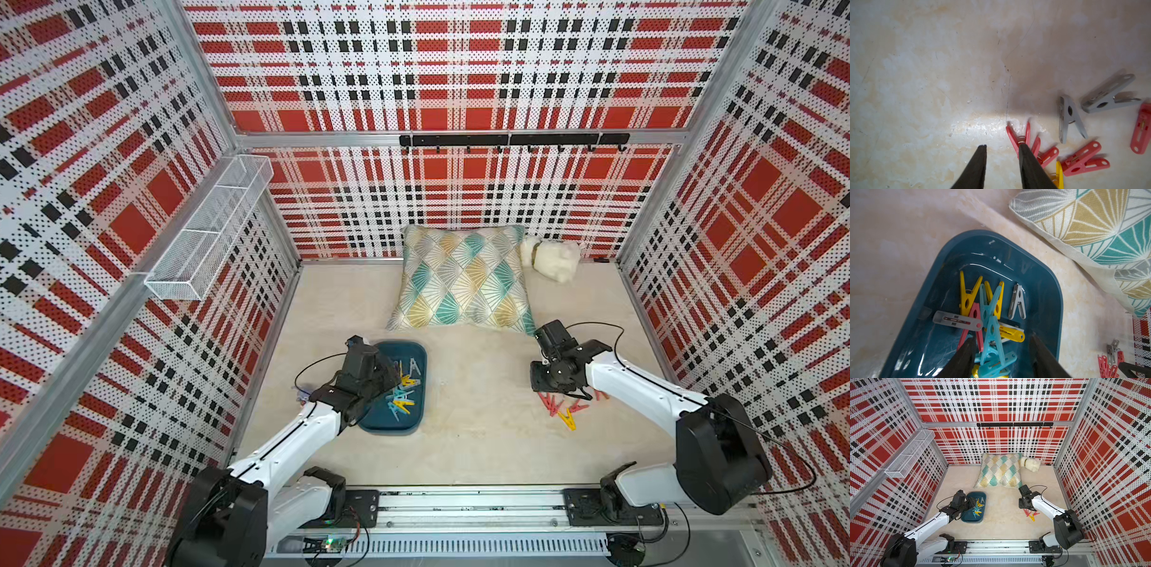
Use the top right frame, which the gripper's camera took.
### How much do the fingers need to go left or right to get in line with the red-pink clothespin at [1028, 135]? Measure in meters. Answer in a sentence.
The sideways correction needed to align the end effector with the red-pink clothespin at [1028, 135] is 0.030 m to the right.

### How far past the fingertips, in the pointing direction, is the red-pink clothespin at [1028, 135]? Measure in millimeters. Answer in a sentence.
The forward distance from the fingertips along the approach axis to the red-pink clothespin at [1028, 135] is 40 mm.

